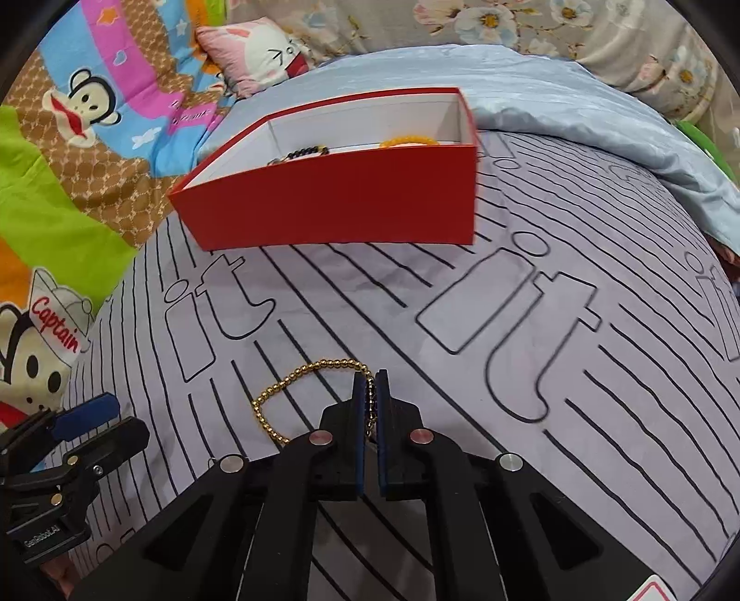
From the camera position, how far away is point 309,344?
0.483 feet

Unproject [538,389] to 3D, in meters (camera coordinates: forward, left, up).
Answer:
(0.111, -0.076, -0.036)

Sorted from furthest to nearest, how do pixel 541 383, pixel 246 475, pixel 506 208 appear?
pixel 506 208 > pixel 541 383 > pixel 246 475

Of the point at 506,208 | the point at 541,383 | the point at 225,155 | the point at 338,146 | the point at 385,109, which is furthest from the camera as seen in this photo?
the point at 338,146

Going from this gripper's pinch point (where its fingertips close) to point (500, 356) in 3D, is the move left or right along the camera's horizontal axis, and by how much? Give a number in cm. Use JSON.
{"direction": "right", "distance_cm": 5.9}

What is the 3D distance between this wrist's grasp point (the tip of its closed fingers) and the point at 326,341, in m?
0.036

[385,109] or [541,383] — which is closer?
[541,383]

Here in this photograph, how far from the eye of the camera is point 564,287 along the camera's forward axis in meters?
0.137

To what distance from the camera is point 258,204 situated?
0.170 m

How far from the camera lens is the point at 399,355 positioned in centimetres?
13.5

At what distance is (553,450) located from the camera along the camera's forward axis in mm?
94

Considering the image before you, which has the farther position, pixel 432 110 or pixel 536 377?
pixel 432 110

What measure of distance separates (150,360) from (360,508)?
0.175 meters

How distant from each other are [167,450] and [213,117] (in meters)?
0.609

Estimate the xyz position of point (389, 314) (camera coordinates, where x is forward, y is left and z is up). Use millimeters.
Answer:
(149, -9, -1)

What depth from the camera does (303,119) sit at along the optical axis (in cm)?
27.4

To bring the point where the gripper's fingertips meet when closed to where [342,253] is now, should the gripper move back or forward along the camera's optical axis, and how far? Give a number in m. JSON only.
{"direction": "forward", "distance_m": 0.052}

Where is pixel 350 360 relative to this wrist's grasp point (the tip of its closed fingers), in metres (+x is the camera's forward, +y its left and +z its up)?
(0.008, 0.011, 0.013)

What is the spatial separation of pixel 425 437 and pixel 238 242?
19.9 centimetres

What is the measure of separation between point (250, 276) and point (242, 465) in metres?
0.149

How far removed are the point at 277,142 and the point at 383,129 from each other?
13.5 centimetres

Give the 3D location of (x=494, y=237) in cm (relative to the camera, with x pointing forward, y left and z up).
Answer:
(16.7, -7.8, 4.7)

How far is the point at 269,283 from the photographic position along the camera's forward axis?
179mm

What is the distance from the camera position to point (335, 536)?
3.60 inches

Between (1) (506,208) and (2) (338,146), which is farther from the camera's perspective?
(2) (338,146)

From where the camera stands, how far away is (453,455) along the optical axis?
0.225 feet

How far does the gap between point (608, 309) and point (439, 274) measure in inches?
4.14
